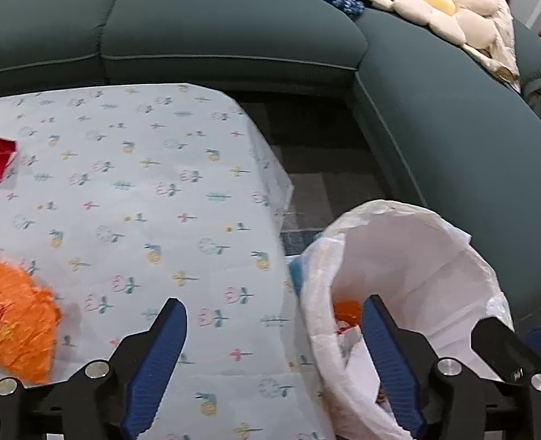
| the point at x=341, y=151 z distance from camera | 112 cm |
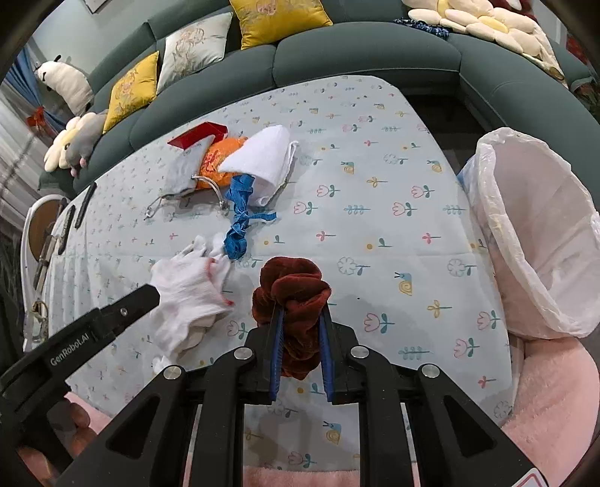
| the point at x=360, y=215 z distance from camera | 21 cm |
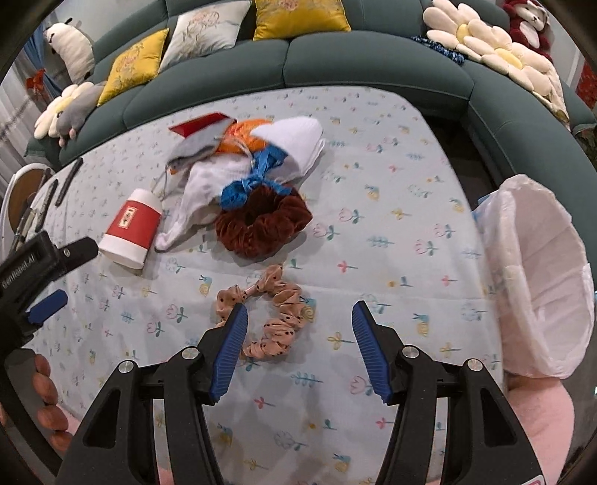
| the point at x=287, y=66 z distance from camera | 58 cm |
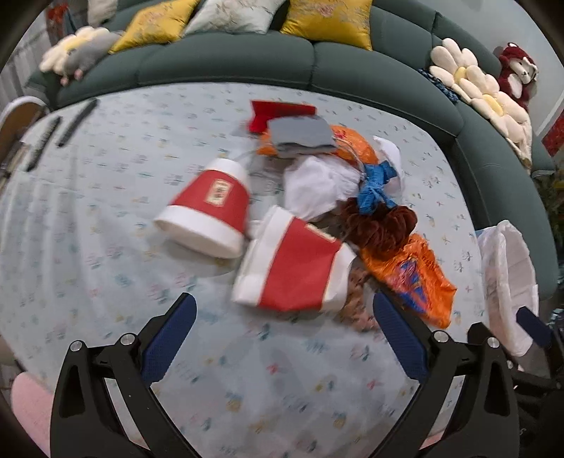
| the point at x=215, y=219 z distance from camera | 18 cm |
